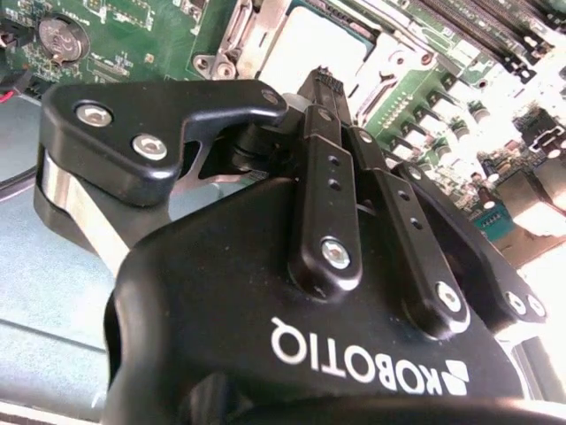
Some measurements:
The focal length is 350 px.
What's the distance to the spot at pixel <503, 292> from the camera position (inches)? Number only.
3.4

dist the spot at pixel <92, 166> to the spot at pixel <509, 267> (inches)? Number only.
4.2

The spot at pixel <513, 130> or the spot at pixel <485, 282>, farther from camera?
spot at pixel <513, 130>

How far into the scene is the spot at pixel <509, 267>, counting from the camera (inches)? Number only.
3.8

